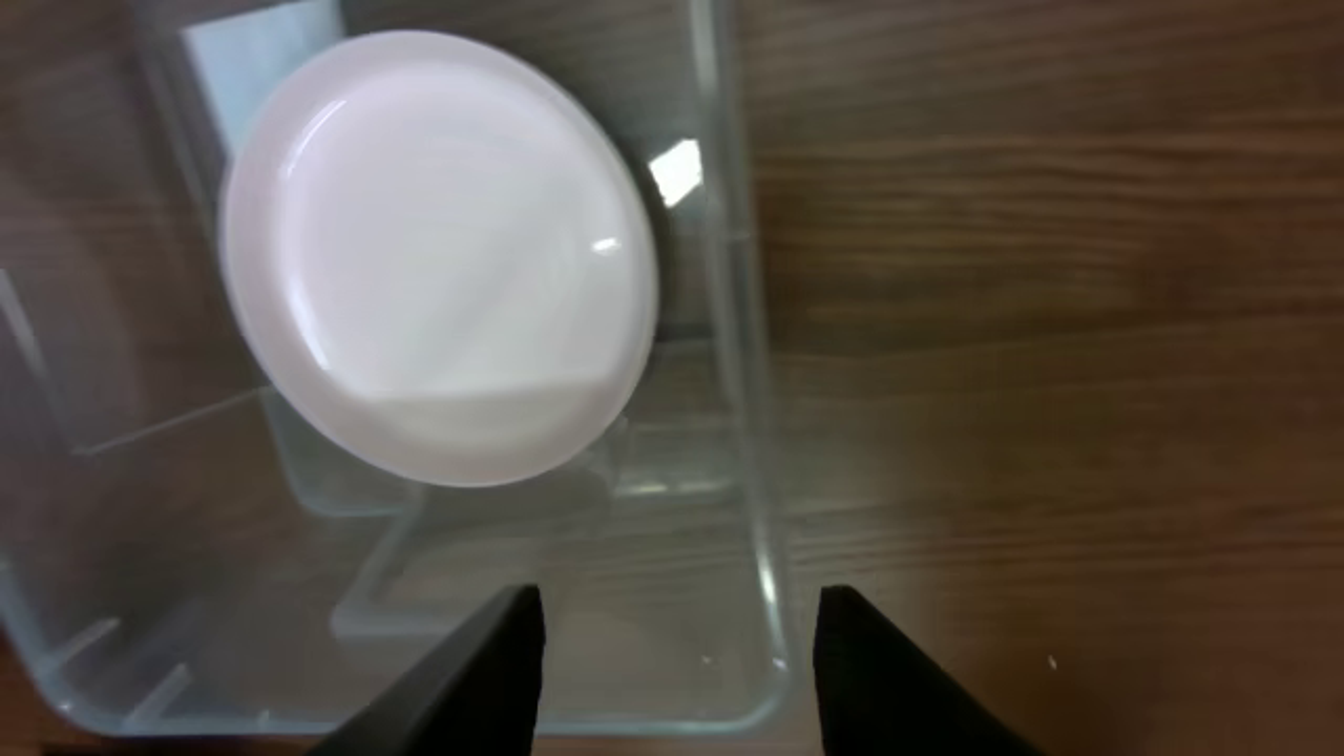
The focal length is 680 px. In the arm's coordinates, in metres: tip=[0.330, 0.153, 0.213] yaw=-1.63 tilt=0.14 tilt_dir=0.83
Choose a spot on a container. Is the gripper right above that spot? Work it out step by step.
Container: pixel (240, 574)
Where the gripper would land: (723, 287)
Gap right in the image: about -0.282 m
Gap up in the image: about -0.182 m
Image right, in the arm's axes = (cos(yaw), sin(yaw)) = (cos(-1.63), sin(-1.63)) = (-0.059, -0.998)
Image up, in the arm's axes = (-sin(yaw), cos(yaw)) = (0.998, -0.059)
Move = gap right * image right + gap up * image up = -0.282 * (-0.059, -0.998) + (-0.182) * (0.998, -0.059) = (-0.165, 0.292) m
New position = tip + move = (0.330, 0.153) + (-0.165, 0.292) = (0.165, 0.445) m
Length of the move = sqrt((-0.165)^2 + 0.292^2) = 0.335 m
Lined up (within 0.02 m)? 0.335 >= 0.02, so no
